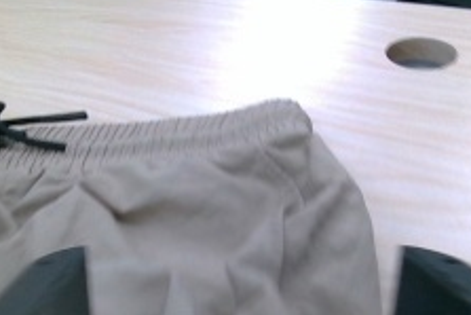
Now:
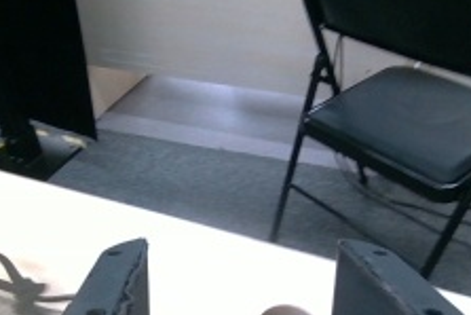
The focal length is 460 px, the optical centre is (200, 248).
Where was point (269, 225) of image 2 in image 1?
hidden
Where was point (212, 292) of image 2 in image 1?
[339, 34]
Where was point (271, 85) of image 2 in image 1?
out of view
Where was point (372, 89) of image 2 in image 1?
out of view
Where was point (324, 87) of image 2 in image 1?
out of view
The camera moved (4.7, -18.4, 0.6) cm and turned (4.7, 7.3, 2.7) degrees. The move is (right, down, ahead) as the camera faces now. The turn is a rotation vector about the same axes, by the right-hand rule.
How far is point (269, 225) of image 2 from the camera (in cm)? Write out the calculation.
Match in image 1: hidden, so can't triangulate
Depth by eye ≈ 138.8 cm
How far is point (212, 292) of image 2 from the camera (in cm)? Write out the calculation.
Match in image 1: (339, 34)
Lens distortion: small
With the camera's turn undone = (339, 34) rotated by (-4.7, -7.3, -2.7) degrees = (265, 79)
Parallax in y = 79 - 292 = -213 px
Pixels from centre = 79 - 248 = -169 px
Depth = (focal length · move down - pixels from centre · move ahead) / parallax = (460 · (-18.4) - (-169) · 0.6) / (-213) = (-8464 - (-101.4)) / (-213) = -8362.6 / (-213) = 39.3 cm
